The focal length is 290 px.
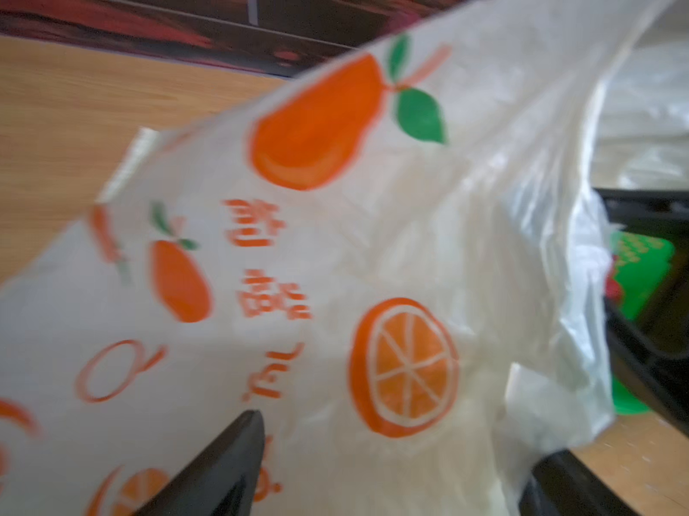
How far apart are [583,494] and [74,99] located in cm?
46.0

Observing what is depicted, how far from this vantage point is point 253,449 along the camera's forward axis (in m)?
0.087

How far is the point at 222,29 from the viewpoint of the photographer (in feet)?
1.304

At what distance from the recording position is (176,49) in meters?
0.410

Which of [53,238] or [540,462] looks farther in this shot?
[53,238]

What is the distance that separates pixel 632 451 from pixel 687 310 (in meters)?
0.275

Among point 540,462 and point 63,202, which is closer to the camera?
point 540,462

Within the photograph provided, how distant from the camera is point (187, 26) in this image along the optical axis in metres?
0.391

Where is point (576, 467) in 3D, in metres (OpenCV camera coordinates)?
(0.057, 0.048, 0.063)

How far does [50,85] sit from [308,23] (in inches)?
11.15

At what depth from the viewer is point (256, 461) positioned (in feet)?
0.290

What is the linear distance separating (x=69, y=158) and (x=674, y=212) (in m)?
0.403

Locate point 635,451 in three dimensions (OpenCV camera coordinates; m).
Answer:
(0.269, 0.168, 0.232)

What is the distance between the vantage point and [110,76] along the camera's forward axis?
0.354m

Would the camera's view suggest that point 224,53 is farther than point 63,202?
Yes

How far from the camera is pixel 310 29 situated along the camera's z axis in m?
0.405

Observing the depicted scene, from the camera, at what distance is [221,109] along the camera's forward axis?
0.362 m
